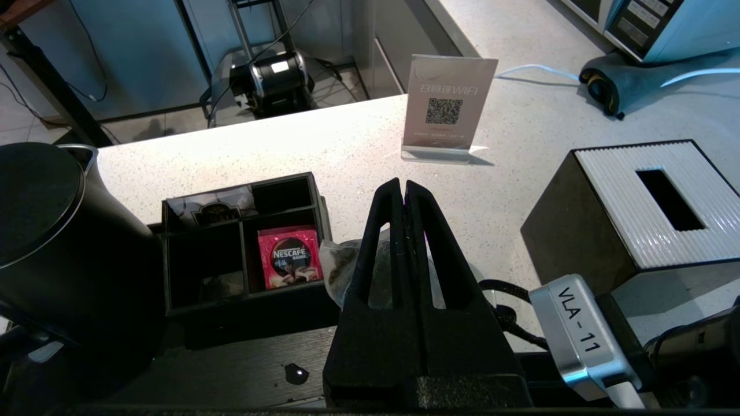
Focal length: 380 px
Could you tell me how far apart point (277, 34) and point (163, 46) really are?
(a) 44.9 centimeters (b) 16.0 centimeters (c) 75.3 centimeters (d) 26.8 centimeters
a
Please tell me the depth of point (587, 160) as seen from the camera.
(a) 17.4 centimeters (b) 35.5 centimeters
b
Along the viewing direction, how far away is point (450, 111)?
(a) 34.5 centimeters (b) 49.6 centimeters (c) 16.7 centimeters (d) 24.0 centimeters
b
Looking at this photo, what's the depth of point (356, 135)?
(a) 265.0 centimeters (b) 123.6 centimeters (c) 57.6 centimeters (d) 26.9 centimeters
c
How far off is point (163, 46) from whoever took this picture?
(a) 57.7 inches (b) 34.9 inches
a
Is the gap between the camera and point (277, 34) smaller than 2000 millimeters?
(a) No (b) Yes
b
